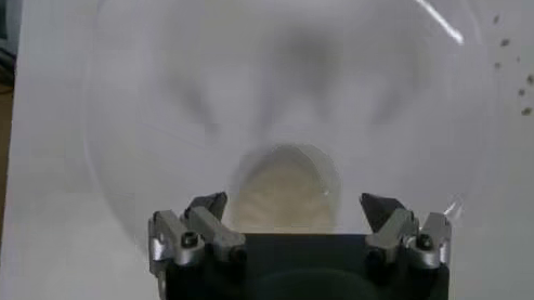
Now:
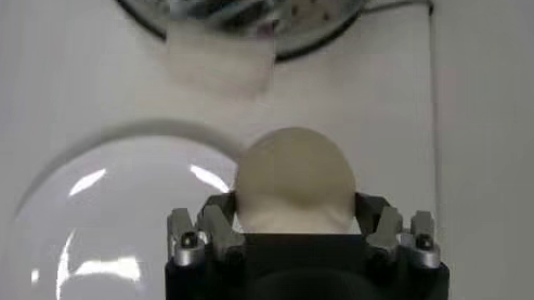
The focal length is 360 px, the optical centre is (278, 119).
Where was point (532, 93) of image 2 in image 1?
out of view
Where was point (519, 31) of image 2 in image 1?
out of view
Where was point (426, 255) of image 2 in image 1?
on the gripper
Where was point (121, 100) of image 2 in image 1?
out of view
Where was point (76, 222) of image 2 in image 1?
[186, 27]
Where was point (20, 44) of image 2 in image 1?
out of view
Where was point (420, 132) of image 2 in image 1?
out of view
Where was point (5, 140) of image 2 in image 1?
out of view
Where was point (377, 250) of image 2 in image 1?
on the gripper
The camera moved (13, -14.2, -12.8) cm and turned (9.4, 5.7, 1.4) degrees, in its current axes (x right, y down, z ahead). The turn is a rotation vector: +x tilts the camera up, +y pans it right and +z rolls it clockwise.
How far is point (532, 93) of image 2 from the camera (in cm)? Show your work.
Match in image 1: out of view, so can't triangulate
Estimated depth ≈ 36.5 cm
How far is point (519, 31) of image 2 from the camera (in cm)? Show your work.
Match in image 1: out of view, so can't triangulate
Estimated depth ≈ 38.9 cm
